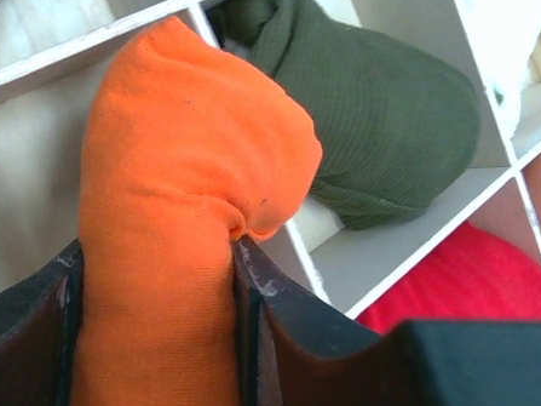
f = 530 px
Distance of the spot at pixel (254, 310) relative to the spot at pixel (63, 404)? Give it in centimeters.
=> 4.0
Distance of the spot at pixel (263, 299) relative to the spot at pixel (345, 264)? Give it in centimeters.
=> 11.3
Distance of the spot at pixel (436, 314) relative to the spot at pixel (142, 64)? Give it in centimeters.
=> 14.1
